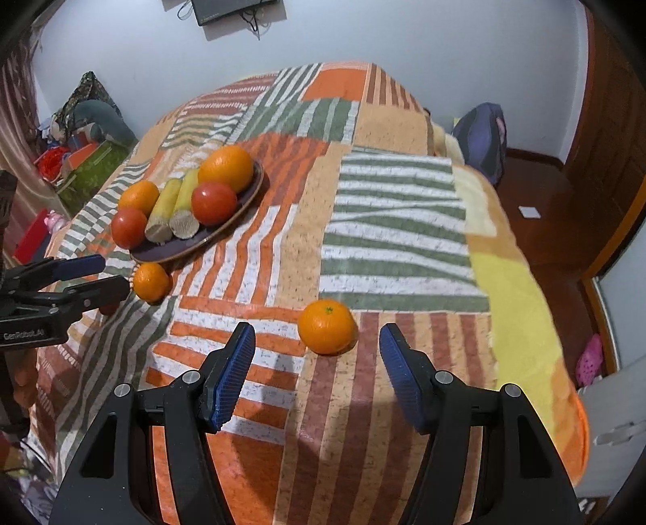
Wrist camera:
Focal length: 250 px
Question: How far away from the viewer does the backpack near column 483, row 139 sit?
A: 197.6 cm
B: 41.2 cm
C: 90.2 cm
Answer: C

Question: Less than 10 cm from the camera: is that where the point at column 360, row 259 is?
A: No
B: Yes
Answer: A

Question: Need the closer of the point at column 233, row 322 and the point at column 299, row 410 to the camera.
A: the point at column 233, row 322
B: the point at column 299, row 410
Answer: B

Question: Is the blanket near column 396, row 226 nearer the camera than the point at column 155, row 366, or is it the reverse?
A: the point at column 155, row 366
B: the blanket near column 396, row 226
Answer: A

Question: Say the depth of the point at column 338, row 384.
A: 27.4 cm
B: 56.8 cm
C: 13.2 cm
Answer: C

